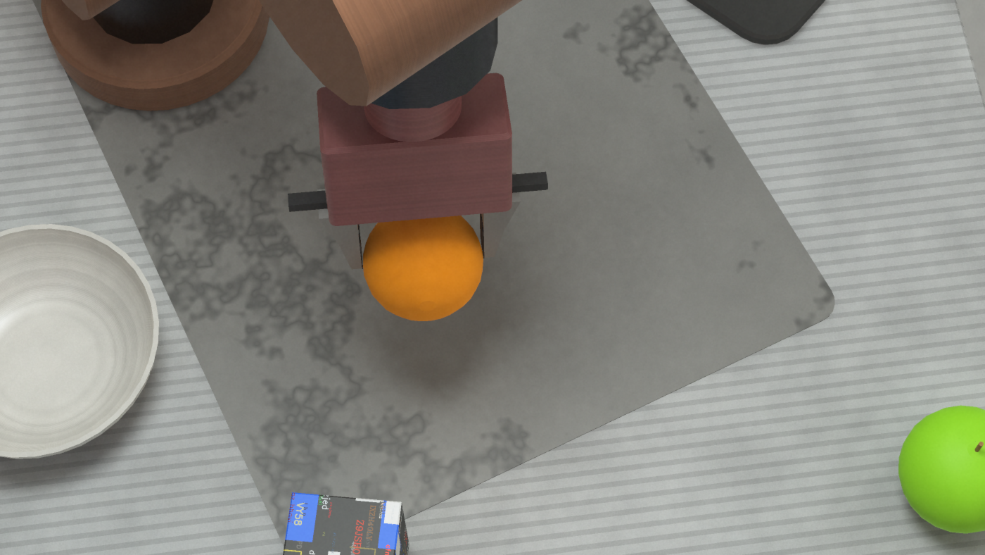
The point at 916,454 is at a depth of 39.5 in.
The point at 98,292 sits 43.1 in from the camera.
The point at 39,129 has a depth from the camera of 45.4 in.
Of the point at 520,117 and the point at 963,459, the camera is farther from the point at 520,117.
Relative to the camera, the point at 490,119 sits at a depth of 35.0 in.
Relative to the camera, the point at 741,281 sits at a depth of 43.5 in.
